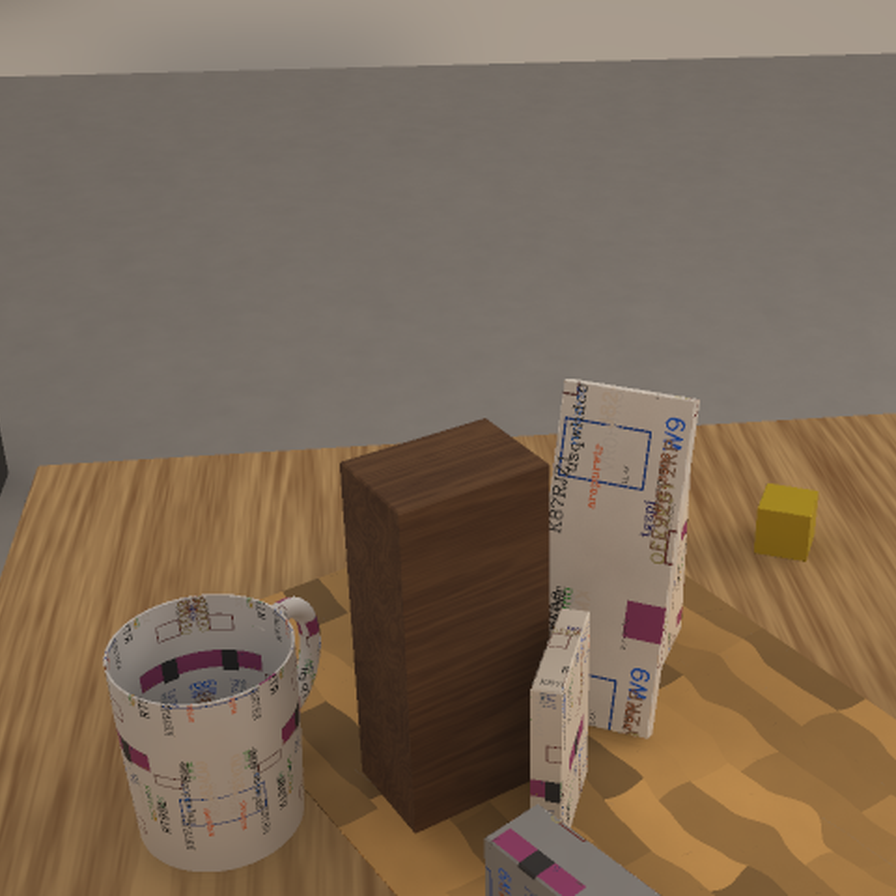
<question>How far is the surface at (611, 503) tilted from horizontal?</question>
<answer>69°</answer>
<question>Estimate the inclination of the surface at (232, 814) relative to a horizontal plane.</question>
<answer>88°</answer>
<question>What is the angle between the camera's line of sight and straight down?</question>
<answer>61°</answer>
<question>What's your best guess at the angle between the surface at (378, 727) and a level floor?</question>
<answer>90°</answer>
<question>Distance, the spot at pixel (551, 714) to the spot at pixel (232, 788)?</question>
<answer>13.8 centimeters</answer>
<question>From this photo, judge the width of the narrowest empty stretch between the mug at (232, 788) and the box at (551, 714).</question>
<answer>10.3 centimeters</answer>
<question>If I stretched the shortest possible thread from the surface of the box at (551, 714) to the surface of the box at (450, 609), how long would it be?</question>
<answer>0.4 centimeters</answer>
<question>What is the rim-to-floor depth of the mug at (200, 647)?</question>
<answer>9.0 centimeters</answer>
